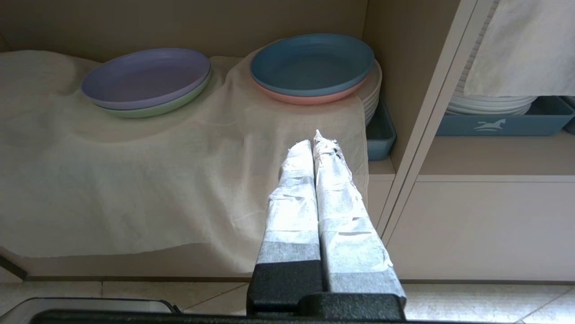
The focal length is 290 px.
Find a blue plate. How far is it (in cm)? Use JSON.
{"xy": [312, 63], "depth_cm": 50.6}
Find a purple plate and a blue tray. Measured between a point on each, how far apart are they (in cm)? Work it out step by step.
Purple plate: pixel (146, 76), depth ≈ 49.9 cm
Blue tray: pixel (502, 125), depth ≈ 48.4 cm
Gap across the image ≈ 61.5 cm
Depth gap = 49.9 − 48.4 = 1.5 cm
Distance = √(gap across the image² + depth gap²) = √(61.5² + 1.5²) = 61.5 cm
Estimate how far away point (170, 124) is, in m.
0.402
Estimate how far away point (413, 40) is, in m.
0.363
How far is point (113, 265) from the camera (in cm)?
65.8
